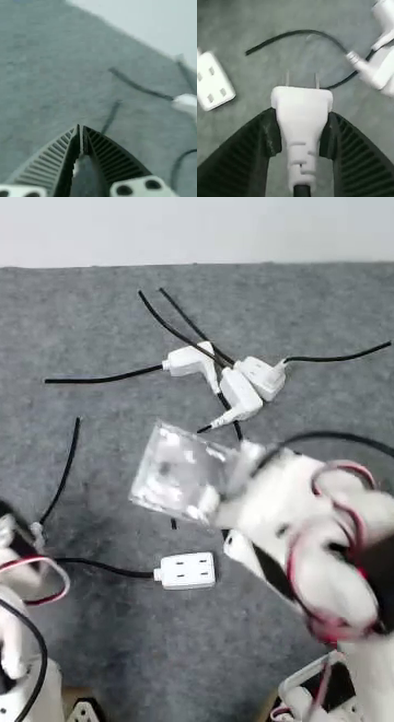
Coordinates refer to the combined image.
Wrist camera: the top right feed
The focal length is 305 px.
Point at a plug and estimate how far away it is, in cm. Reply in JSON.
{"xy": [302, 112], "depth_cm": 12.9}
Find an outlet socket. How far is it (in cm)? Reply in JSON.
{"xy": [208, 80], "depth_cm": 28.7}
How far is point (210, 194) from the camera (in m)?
0.085
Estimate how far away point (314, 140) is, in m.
0.123
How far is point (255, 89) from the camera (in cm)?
32.3
